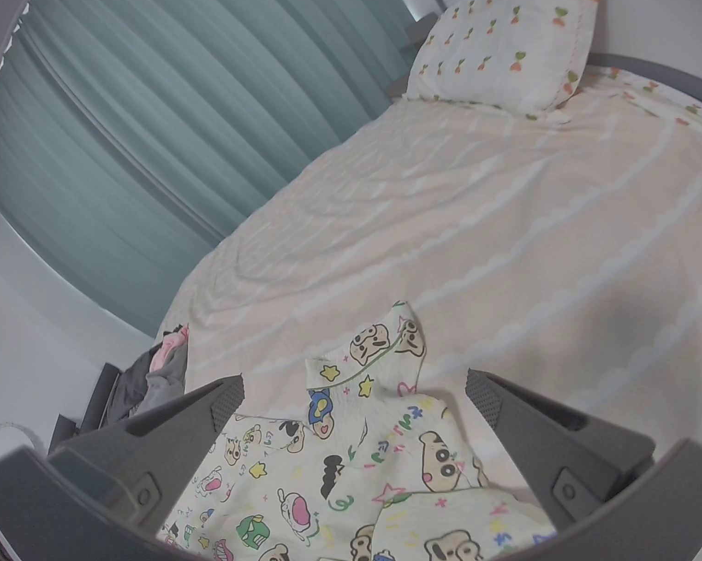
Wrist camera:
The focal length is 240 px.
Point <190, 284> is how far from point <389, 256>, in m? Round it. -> 1.21 m
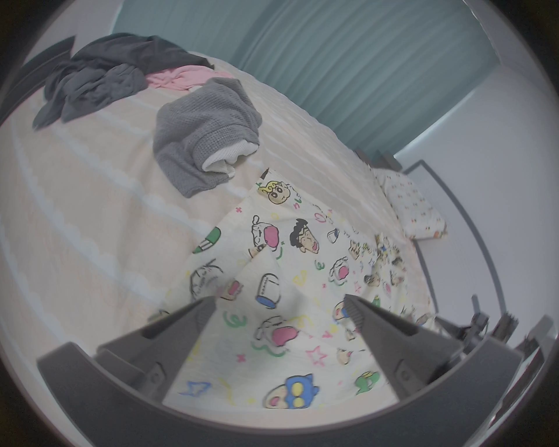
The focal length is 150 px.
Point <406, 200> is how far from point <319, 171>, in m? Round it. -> 0.87 m
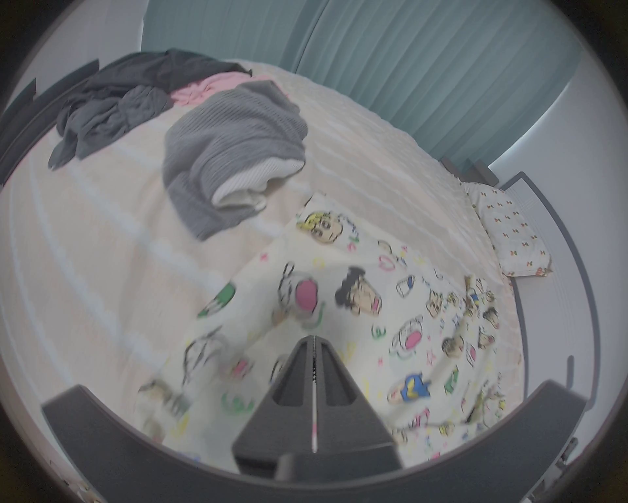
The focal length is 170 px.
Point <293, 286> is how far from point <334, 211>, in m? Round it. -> 0.09 m
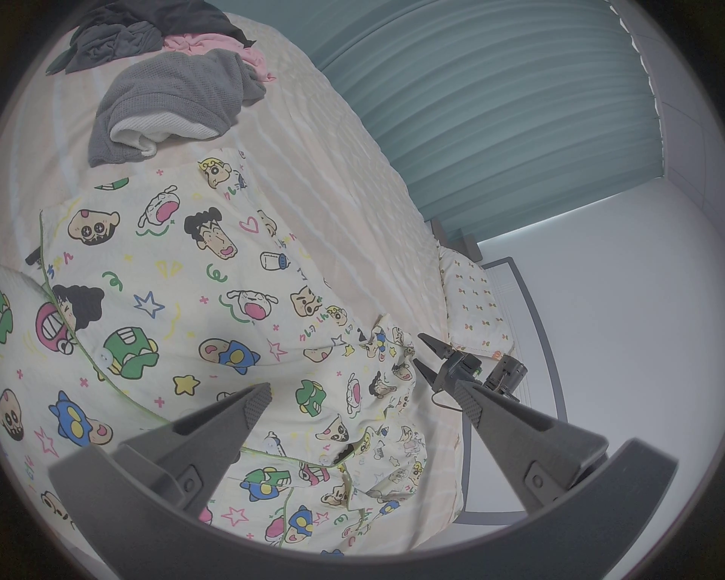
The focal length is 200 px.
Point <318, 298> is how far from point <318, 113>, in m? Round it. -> 0.60 m
